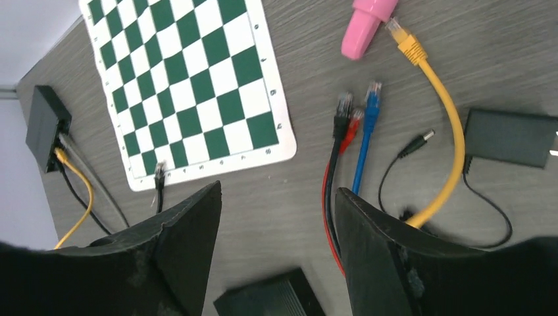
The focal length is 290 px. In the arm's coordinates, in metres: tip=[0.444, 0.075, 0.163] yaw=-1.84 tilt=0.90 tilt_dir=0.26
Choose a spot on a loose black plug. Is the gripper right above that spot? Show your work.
Loose black plug: at (159, 172)
Spot straight below the gripper: (355, 161)
Gap right in the picture ≈ -0.291 m
Gap up in the picture ≈ -0.042 m
Picture right, in the arm's axes = (cos(yaw), sin(yaw)) = (cos(-1.84), sin(-1.84)) = (-0.266, -0.964)
Picture up, in the arm's axes = (-sin(yaw), cos(yaw)) = (0.964, -0.266)
Move = gap right · picture right + gap up · picture up = -0.291 · (-0.266, -0.964) + (-0.042) · (0.964, -0.266) = (0.037, 0.292) m
Target = tip + move = (0.444, 0.075) + (0.037, 0.292) = (0.481, 0.367) m
Distance to move = √(0.037² + 0.292²) = 0.294 m
Lined up (within 0.02 m)? 0.294 ≥ 0.02, so no
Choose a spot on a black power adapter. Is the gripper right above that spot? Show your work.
Black power adapter: at (510, 137)
Spot straight below the gripper: (355, 161)
Gap right in the picture ≈ 0.109 m
Gap up in the picture ≈ 0.026 m
Picture right, in the arm's axes = (cos(yaw), sin(yaw)) = (cos(-1.84), sin(-1.84)) = (-0.266, -0.964)
Picture up, in the arm's axes = (-sin(yaw), cos(yaw)) = (0.964, -0.266)
Move = gap right · picture right + gap up · picture up = 0.109 · (-0.266, -0.964) + 0.026 · (0.964, -0.266) = (-0.004, -0.112) m
Target = tip + move = (0.444, 0.075) + (-0.004, -0.112) = (0.440, -0.037) m
Distance to move = √((-0.004)² + (-0.112)²) = 0.112 m
Lined up (within 0.02 m)? 0.112 ≥ 0.02, so no
